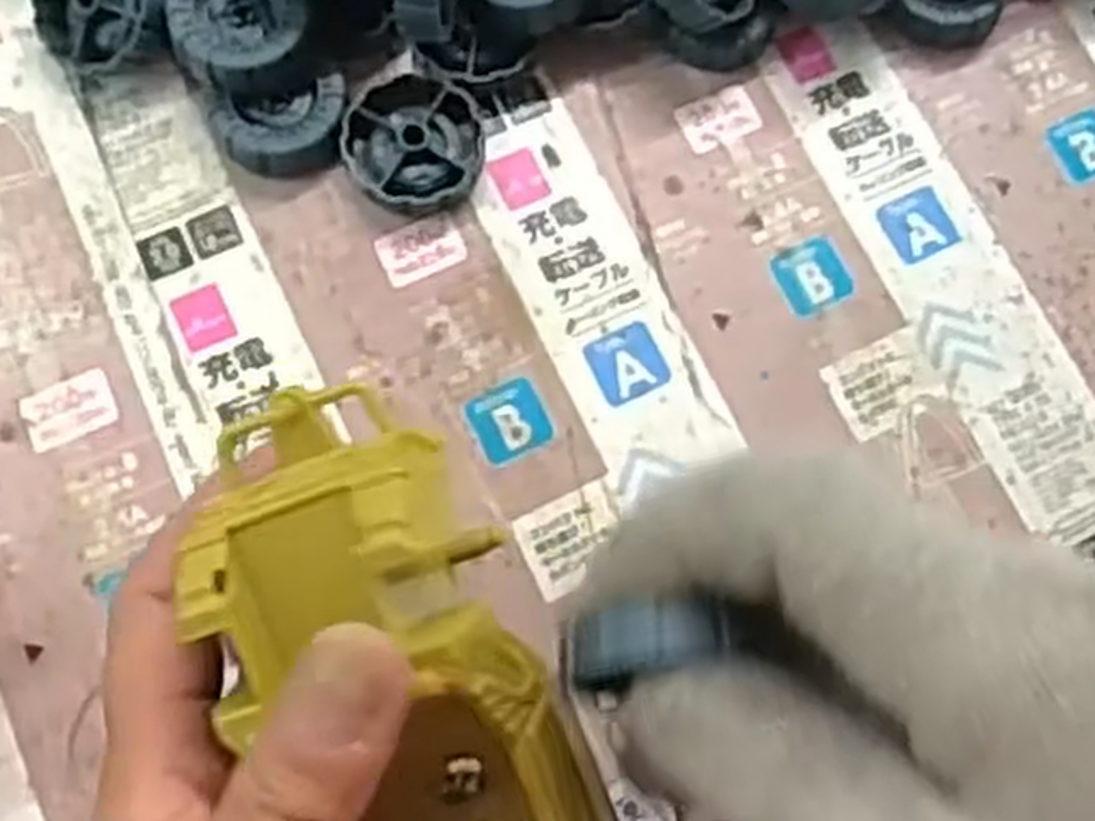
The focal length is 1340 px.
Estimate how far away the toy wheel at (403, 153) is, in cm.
37.9
